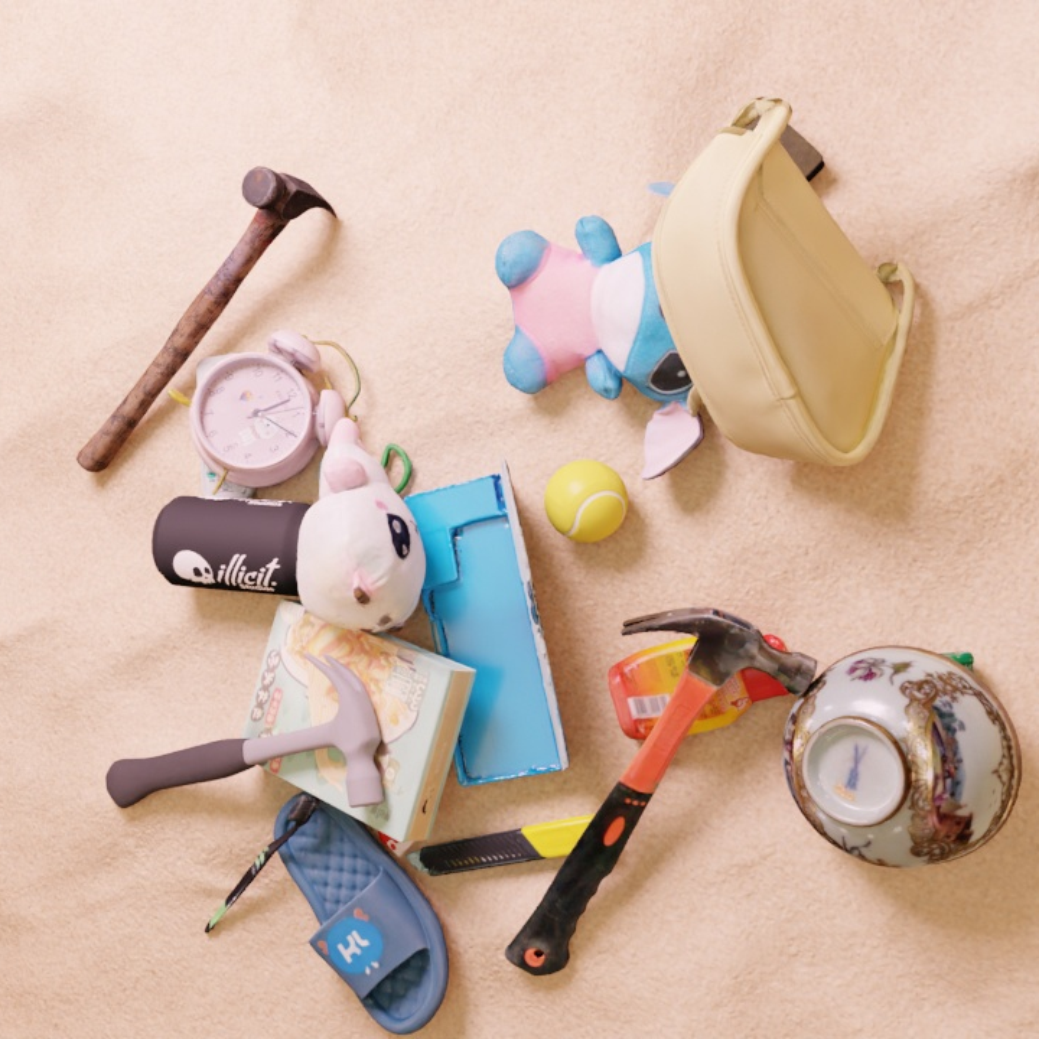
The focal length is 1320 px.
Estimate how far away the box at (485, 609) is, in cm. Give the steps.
Edge pixels: (454, 484), (515, 777)
Real size: about 23.5 cm
Apparent size = sqrt((515 - 454)^2 + (777 - 484)^2) = 299 px
Distance from the camera = focal length * real size / apparent size = 1320 * 23.5 / 299 = 103.7 cm
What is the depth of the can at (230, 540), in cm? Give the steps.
Edge pixels: (151, 536), (297, 551)
Real size: about 12.6 cm
Apparent size = sqrt((297 - 151)^2 + (551 - 536)^2) = 147 px
Distance from the camera = focal length * real size / apparent size = 1320 * 12.6 / 147 = 113.1 cm
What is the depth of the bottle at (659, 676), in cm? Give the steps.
Edge pixels: (613, 708), (786, 691)
Real size: about 13.3 cm
Apparent size = sqrt((786 - 613)^2 + (708 - 691)^2) = 174 px
Distance from the camera = focal length * real size / apparent size = 1320 * 13.3 / 174 = 100.9 cm
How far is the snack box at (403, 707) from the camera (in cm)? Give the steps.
Edge pixels: (252, 695), (452, 764)
Real size: about 17.3 cm
Apparent size = sqrt((452 - 252)^2 + (764 - 695)^2) = 212 px
Distance from the camera = focal length * real size / apparent size = 1320 * 17.3 / 212 = 107.7 cm
